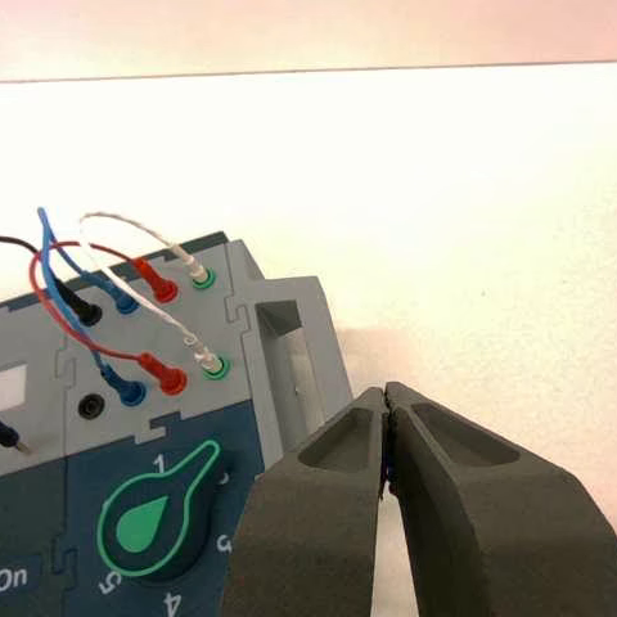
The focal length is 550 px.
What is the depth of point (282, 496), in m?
0.077
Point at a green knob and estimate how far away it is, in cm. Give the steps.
Pixel: (154, 514)
Endpoints: (146, 473), (191, 565)
Size in pixels = √((191 − 146)² + (565 − 473)²) = 102 px
True size ≈ 4.3 cm
Distance from the camera = focal length × true size ÷ size in pixels = 550 × 4.3 ÷ 102 = 23.2 cm
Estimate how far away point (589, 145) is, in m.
0.414
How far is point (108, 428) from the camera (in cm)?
27.3
